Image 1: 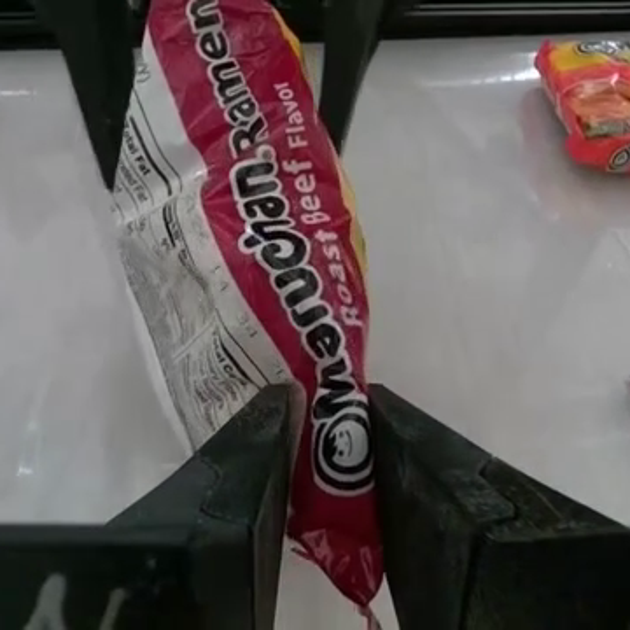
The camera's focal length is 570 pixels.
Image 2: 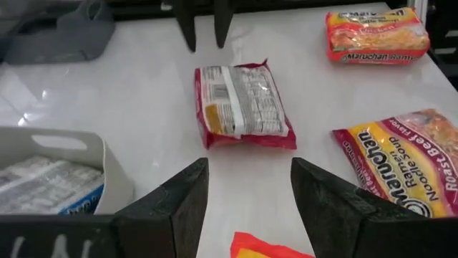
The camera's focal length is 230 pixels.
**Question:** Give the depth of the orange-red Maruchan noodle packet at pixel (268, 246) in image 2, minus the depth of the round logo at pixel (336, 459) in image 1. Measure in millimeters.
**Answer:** 101 millimeters

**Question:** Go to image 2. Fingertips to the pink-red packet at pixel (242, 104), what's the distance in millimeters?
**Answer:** 165 millimeters

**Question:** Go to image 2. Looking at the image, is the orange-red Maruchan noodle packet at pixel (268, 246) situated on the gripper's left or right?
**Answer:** Right

